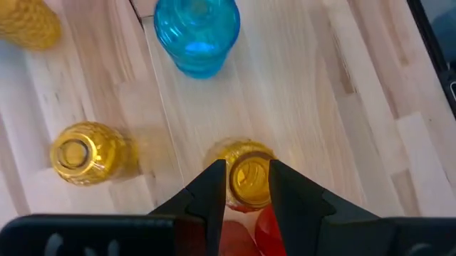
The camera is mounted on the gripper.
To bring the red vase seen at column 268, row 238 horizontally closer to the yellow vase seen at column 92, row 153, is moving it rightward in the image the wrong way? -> yes
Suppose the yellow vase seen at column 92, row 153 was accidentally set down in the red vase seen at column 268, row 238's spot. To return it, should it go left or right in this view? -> left
